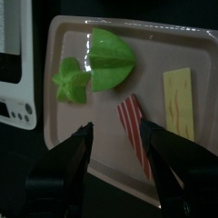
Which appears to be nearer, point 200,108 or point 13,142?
point 200,108

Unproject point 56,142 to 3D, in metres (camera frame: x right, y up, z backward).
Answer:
(-0.100, -0.047, -0.268)

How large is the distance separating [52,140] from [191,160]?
24.1cm

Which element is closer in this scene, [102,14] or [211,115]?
[211,115]

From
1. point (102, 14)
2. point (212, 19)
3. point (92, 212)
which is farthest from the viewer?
point (92, 212)

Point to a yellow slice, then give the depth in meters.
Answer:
(179, 94), 0.176 meters

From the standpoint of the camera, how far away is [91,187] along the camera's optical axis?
0.26 meters

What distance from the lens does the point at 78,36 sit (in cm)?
22.8

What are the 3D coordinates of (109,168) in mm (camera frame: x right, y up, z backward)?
(1, -74, -235)

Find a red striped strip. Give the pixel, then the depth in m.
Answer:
(133, 126), 0.201 m

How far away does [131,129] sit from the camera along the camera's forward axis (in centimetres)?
20.3

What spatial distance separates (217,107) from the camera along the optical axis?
16.6cm

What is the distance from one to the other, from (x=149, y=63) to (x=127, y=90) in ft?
0.14

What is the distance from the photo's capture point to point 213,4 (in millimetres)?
162

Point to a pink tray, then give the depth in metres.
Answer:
[174,49], 0.182 metres

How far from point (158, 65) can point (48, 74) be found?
0.18 m

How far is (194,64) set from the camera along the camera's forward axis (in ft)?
0.58

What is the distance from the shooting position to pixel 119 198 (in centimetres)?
24.3

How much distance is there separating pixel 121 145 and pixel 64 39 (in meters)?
0.16

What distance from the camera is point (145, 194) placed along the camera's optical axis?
0.681ft
